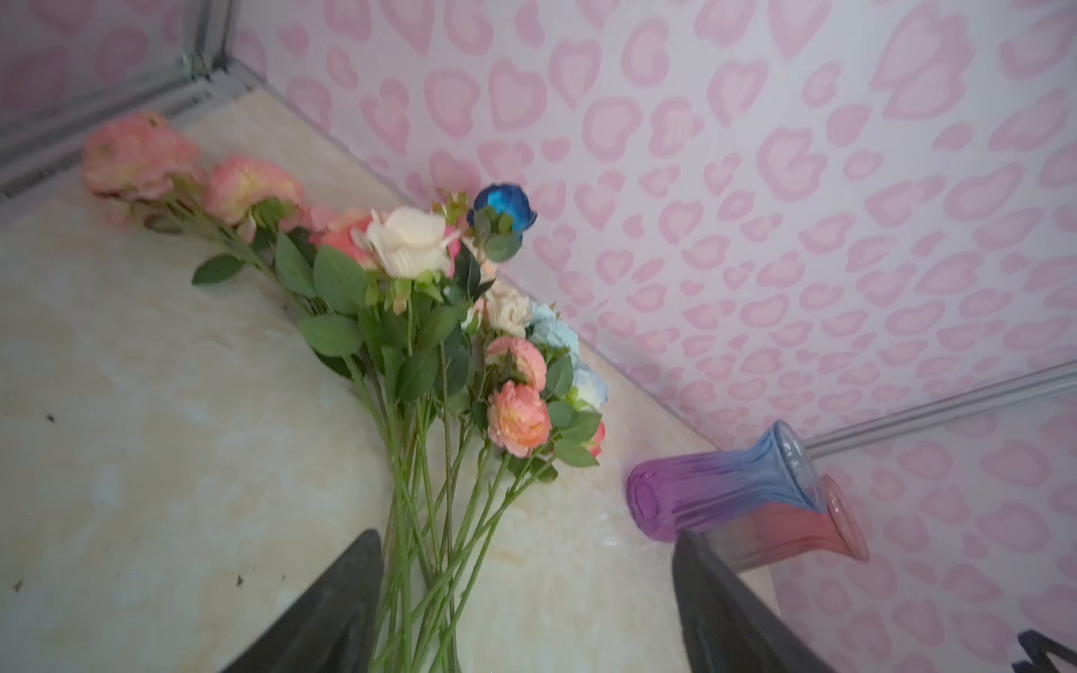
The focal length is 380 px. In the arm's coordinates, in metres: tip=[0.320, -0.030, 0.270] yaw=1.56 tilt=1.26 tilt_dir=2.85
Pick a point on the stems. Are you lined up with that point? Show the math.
Stems: pixel (420, 525)
Where the gripper would land if it went straight down: (256, 627)
Gap right in the picture ~ 0.102 m
Gap up in the picture ~ 0.074 m
Picture right, in the arm's axes = (cos(yaw), sin(yaw)) = (cos(1.56), sin(1.56)) = (0.011, 1.000)
Picture up, in the arm's axes = (-sin(yaw), cos(yaw)) = (-1.000, 0.011)
Move = gap right * picture right + gap up * picture up = 0.102 * (0.011, 1.000) + 0.074 * (-1.000, 0.011) = (-0.073, 0.103) m
Target = tip + move = (0.320, -0.030) + (-0.073, 0.103) = (0.247, 0.073) m
Length of the move = sqrt((-0.073)**2 + 0.103**2) = 0.126 m
Lined up (within 0.02 m)? 0.126 >= 0.02, so no
